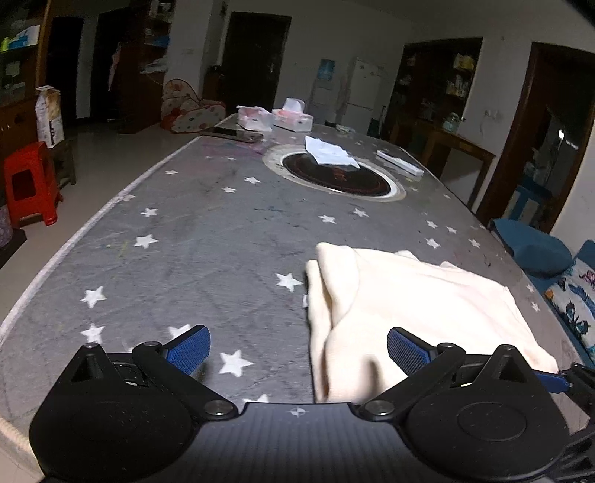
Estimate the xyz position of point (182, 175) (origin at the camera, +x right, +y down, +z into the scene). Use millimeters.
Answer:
(-196, -144, 418)

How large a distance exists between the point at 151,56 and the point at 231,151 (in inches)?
149.22

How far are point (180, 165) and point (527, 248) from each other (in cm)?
138.8

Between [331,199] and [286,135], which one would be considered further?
[286,135]

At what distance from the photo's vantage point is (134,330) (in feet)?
0.593

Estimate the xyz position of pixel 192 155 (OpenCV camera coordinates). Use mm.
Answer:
(-216, -216, 504)

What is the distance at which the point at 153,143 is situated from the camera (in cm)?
263.5

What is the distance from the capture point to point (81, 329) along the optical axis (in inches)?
6.50

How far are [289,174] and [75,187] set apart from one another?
7.124ft

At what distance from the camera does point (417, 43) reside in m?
3.188

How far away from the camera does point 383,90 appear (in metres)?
4.086

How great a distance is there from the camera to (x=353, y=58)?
3650 mm

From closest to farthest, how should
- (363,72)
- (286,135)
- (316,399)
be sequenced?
(316,399) < (286,135) < (363,72)

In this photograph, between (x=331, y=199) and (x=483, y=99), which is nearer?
(x=331, y=199)

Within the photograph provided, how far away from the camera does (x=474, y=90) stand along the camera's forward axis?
2.143 m

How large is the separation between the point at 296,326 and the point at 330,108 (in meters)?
4.973

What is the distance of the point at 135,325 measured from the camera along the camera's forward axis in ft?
0.606

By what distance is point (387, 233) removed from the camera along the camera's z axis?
0.381 meters

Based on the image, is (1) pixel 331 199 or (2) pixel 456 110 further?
(2) pixel 456 110

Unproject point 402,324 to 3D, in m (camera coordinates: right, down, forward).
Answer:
(0.082, 0.050, 0.205)

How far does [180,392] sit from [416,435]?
60 mm

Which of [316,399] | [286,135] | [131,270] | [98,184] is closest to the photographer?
[316,399]

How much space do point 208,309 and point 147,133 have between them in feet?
12.453
